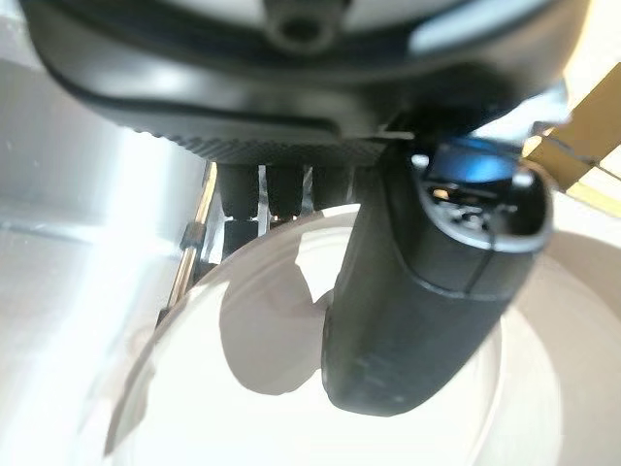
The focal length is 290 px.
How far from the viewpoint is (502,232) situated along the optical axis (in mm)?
56

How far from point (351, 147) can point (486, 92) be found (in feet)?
0.091

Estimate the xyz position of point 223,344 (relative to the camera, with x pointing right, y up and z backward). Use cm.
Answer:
(-4.0, -4.0, -12.0)

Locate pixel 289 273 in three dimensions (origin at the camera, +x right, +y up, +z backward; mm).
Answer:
(-13, -11, -118)

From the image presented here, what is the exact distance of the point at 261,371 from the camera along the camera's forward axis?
0.131 metres

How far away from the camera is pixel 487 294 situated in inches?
2.37

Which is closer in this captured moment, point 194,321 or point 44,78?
point 194,321

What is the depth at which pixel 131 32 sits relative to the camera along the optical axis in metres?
0.044

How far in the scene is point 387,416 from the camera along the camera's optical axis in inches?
3.80

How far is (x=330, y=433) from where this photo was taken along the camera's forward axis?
0.145 metres

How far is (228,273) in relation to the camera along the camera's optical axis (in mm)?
103

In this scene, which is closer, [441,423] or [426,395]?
[426,395]

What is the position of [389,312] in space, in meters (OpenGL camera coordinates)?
(0.015, -0.015, -0.068)

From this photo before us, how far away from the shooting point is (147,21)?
44mm

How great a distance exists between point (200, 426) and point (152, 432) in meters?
0.018

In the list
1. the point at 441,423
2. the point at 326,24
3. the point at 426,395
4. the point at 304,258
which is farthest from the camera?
the point at 441,423

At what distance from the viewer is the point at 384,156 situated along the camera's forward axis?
0.063 meters

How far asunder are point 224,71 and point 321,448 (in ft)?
0.521

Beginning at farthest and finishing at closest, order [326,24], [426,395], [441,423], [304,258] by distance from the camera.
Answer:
[441,423] > [304,258] > [426,395] > [326,24]

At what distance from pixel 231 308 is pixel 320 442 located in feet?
0.276

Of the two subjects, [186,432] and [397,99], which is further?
[186,432]

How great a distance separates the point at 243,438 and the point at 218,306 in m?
0.066

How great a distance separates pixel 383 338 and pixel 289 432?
97 mm
